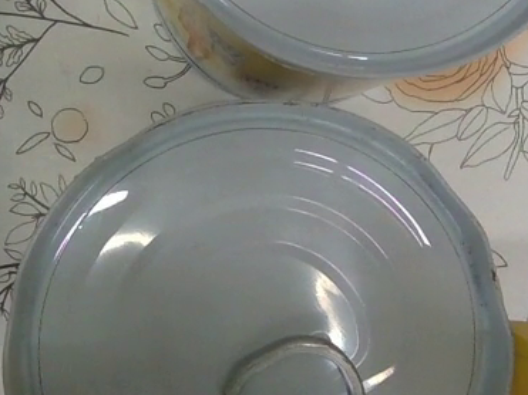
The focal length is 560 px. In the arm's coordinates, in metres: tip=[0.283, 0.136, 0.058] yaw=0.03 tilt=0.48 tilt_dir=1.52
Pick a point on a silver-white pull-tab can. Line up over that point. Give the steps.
Silver-white pull-tab can: pixel (248, 259)
Going straight down, the gripper lands at: (230, 355)
Offset right in the picture ~ 0.003 m
Offset up in the picture ~ 0.019 m
Picture right, in the arm's axes = (cos(yaw), sin(yaw)) = (cos(0.03), sin(0.03)) = (1.000, 0.030)
Picture up, in the arm's axes = (-sin(yaw), cos(yaw)) = (-0.030, 1.000)
Move = offset right * picture right + offset up * picture up = 0.003 * (1.000, 0.030) + 0.019 * (-0.030, 1.000) = (0.002, 0.019) m
Goal = tip + move = (0.283, 0.136) + (0.002, 0.019) = (0.285, 0.155) m
Distance to move = sqrt(0.002**2 + 0.019**2) = 0.019 m
Lined up before moving (within 0.02 m)? 0.019 < 0.02, so yes
